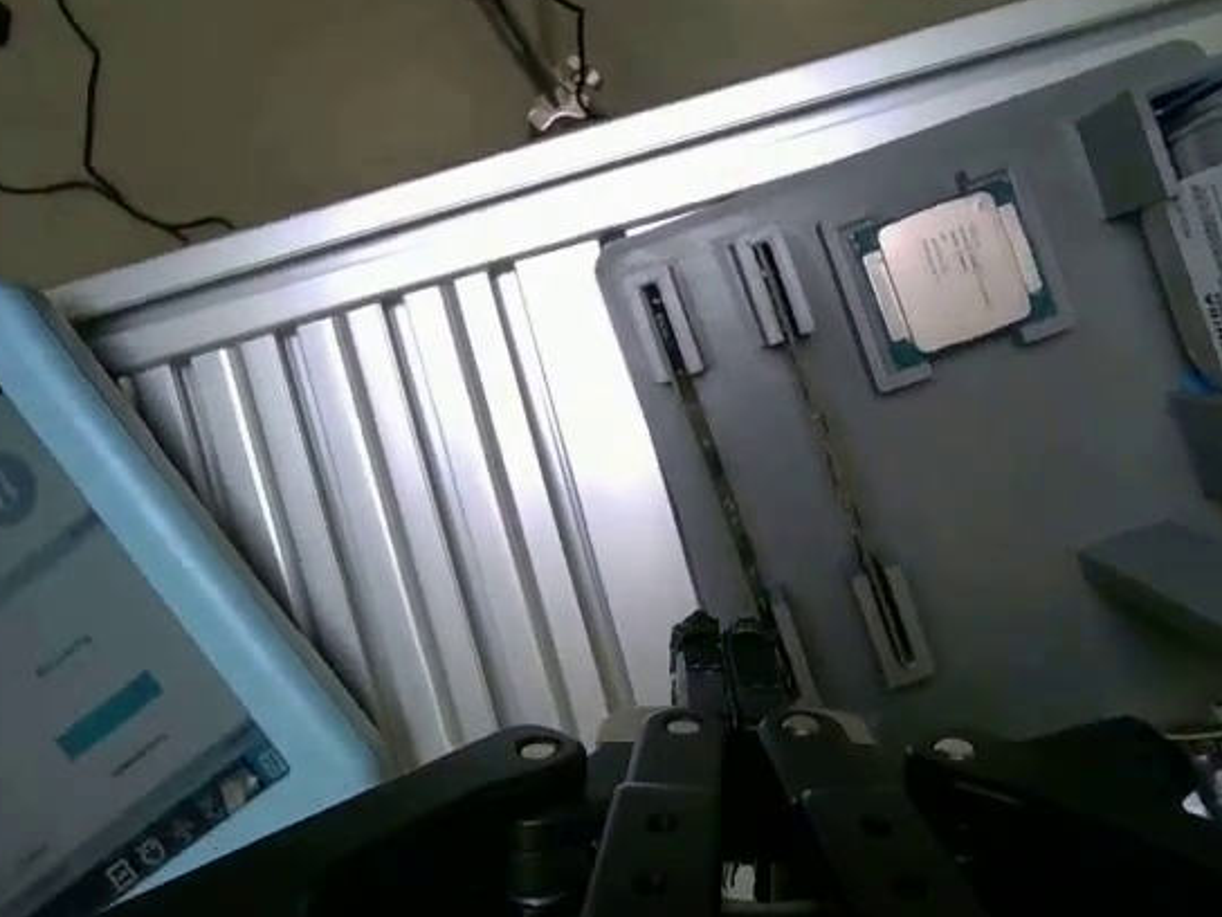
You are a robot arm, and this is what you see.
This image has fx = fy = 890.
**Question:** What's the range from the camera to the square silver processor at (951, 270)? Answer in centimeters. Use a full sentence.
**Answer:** The square silver processor at (951, 270) appears at a camera distance of 27.1 centimeters.

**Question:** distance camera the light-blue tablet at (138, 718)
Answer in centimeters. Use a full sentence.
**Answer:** Seen from the camera, the light-blue tablet at (138, 718) lies at a depth of 27.2 centimeters.

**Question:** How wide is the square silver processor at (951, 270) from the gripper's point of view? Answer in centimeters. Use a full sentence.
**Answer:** The square silver processor at (951, 270) is approximately 4.9 centimeters in width.

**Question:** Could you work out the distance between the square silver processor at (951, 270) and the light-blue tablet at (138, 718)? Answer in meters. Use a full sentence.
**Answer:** A string stretched from the square silver processor at (951, 270) to the light-blue tablet at (138, 718) would measure 0.287 meters.

